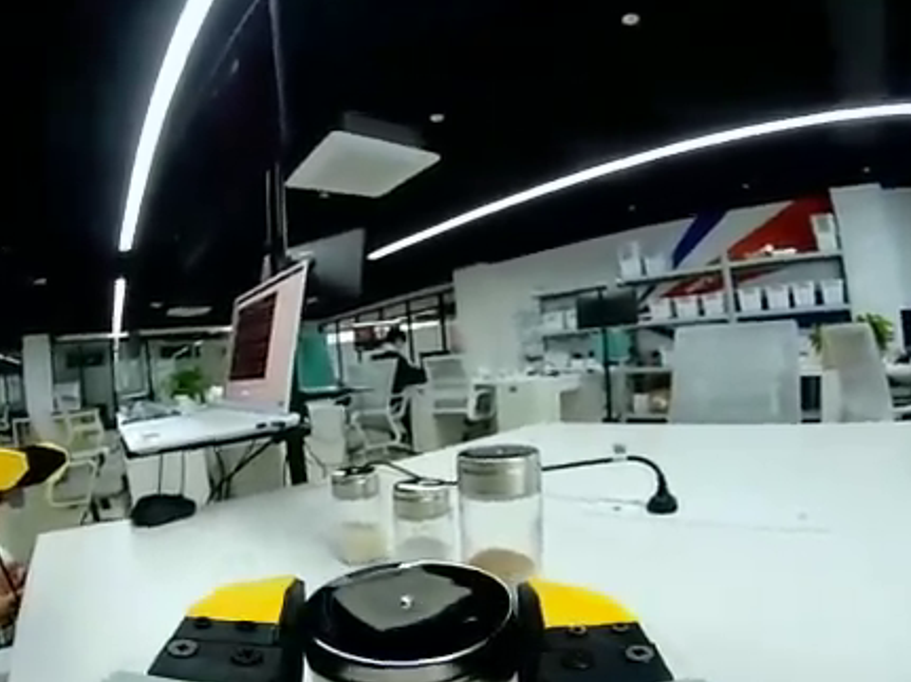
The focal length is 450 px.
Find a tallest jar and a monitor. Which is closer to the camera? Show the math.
Tallest jar: pixel (495, 474), depth ≈ 26.4 cm
Monitor: pixel (265, 315), depth ≈ 77.4 cm
Depths: 26.4 < 77.4
Answer: tallest jar
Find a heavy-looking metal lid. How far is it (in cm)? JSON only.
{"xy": [411, 642], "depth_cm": 8.6}
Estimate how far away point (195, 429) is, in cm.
63.2
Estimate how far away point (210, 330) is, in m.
5.27
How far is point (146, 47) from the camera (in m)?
1.61
